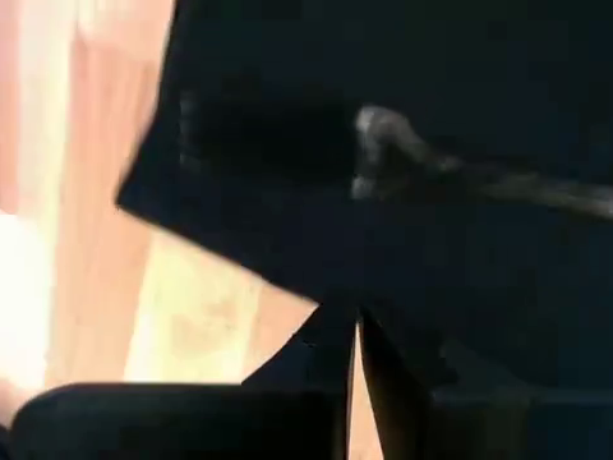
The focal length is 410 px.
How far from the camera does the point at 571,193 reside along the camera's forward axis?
0.117 metres

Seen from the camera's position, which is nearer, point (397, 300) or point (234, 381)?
point (397, 300)

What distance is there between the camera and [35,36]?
14.3 centimetres

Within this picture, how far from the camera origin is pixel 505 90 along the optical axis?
0.369ft

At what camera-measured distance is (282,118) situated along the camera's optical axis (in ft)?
0.424

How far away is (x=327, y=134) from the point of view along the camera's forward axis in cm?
12.8

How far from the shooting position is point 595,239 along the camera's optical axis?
0.394 feet

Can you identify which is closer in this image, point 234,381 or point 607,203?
point 607,203

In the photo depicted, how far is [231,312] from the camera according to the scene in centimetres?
16.4

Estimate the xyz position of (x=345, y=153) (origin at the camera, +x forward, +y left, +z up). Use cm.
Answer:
(12.8, -1.2, 2.3)

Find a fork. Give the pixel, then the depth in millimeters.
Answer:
(507,189), 121 millimeters

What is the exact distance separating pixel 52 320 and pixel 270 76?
0.150 m

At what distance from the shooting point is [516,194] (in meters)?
0.121

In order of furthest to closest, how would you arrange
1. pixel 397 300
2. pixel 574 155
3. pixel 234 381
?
1. pixel 234 381
2. pixel 397 300
3. pixel 574 155

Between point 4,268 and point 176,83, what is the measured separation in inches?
4.88

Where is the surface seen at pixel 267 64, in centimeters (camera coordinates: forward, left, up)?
(12.5, 1.2, 5.0)

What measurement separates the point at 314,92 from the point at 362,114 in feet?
0.051

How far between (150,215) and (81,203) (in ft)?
0.103
